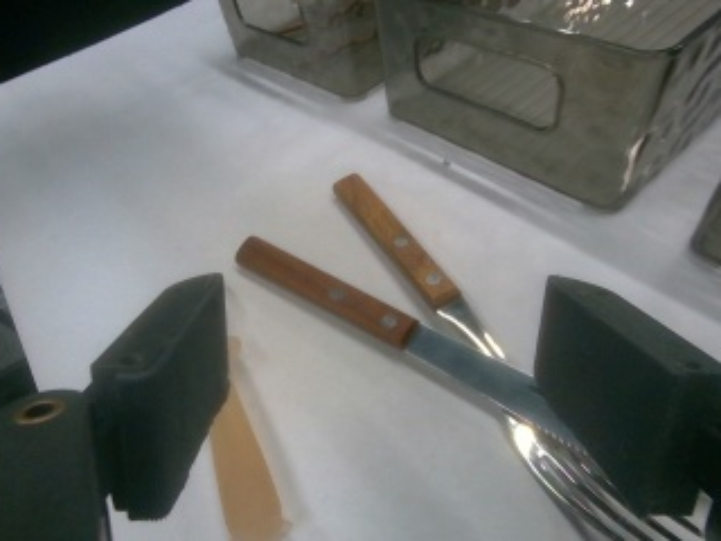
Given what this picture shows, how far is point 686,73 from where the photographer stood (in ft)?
0.626

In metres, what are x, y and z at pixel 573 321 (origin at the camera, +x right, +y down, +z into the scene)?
(0.039, 0.009, 0.091)

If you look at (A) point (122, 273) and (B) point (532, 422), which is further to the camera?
(A) point (122, 273)

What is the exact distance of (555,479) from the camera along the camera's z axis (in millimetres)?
161

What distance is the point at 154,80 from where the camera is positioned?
0.398 meters

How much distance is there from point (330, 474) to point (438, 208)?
0.138 meters

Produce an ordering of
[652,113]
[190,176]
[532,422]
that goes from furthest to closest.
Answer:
[190,176] > [652,113] > [532,422]

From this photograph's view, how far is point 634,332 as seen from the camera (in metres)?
0.079

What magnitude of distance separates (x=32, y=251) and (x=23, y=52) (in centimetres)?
107.7

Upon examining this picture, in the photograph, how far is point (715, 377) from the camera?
0.224 ft

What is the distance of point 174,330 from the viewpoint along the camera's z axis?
75mm

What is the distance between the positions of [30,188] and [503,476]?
0.341m

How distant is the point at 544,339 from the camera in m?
0.102

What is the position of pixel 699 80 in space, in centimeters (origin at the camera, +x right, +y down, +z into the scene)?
(13.8, -7.8, 20.6)

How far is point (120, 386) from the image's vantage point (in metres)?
0.063

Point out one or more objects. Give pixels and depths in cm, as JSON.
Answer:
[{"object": "knife", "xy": [375, 314], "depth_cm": 19.8}]

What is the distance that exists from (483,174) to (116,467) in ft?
0.753

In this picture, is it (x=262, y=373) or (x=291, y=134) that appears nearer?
(x=262, y=373)
